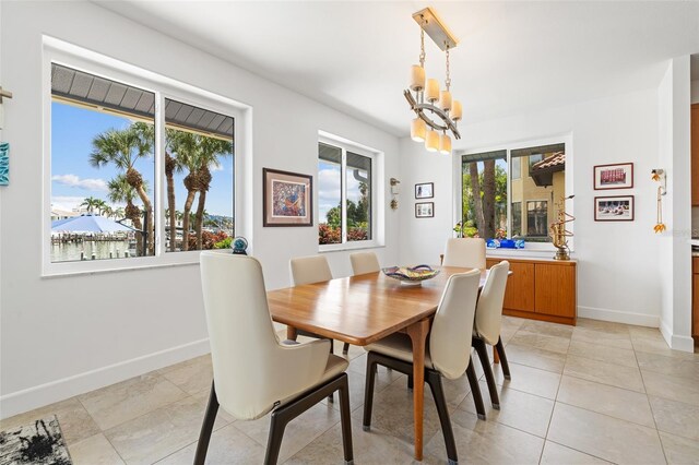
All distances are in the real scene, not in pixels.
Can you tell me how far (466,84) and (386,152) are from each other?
6.27 feet

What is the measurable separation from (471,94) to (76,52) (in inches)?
142

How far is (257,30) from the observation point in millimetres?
2484

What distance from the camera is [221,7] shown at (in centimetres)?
222

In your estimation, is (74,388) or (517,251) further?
(517,251)

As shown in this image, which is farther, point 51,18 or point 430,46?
point 430,46

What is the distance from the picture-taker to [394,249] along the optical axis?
5.46 m

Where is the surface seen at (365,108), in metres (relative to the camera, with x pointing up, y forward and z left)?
(1.60, 4.14, -0.20)

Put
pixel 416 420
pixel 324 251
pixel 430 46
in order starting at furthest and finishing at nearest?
pixel 324 251 → pixel 430 46 → pixel 416 420

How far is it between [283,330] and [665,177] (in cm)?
418

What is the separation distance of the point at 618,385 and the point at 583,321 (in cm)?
178

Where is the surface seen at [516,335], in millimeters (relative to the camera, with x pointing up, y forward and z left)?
(-1077, 3354, -1737)

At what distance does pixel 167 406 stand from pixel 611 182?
4868mm

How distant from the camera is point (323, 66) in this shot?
303 centimetres

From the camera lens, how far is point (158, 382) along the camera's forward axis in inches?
92.8

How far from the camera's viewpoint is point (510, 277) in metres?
4.11

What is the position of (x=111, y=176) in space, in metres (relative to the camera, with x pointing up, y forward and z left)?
(0.44, 2.49, 1.84)

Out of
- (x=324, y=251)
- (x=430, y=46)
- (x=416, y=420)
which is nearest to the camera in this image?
(x=416, y=420)

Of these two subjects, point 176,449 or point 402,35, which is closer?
point 176,449

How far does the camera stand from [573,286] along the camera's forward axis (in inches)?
144

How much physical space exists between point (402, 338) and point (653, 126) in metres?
3.90

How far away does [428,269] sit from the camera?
2.63 m

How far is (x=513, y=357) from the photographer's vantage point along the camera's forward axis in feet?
9.14
